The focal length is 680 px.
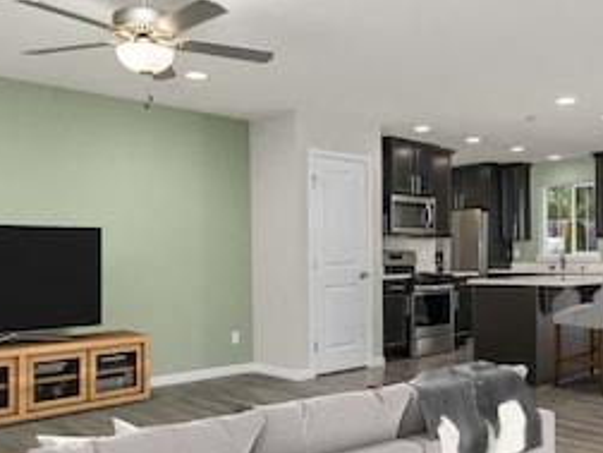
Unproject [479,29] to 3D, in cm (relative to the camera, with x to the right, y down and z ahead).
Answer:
(108, -116, 411)

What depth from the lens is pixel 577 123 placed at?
22.8 ft

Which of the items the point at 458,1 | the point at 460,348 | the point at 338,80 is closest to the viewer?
the point at 458,1

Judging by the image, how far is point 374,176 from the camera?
23.5 feet

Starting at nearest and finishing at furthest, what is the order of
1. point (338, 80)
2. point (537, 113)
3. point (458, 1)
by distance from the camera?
point (458, 1)
point (338, 80)
point (537, 113)

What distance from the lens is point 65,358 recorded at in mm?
5188

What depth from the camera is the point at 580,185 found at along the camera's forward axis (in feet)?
30.9

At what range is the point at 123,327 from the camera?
19.7ft

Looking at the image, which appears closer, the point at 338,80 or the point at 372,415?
the point at 372,415

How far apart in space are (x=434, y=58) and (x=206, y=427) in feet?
11.4

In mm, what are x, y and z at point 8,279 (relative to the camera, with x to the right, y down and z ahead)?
(-2138, 407, 5136)

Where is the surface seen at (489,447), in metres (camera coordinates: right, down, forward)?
(0.72, 0.84, 2.48)

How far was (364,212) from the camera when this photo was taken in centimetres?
709

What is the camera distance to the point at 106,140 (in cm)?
601

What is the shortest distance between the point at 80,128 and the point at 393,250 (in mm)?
3640

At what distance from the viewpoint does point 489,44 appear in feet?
14.4

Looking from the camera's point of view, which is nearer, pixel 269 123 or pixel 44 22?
pixel 44 22

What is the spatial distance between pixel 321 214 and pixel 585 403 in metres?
2.96

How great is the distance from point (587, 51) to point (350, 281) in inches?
129

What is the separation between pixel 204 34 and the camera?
14.2 ft

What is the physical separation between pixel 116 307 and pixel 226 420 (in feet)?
13.7

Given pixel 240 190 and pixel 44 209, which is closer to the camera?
pixel 44 209

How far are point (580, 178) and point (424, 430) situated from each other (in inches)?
310
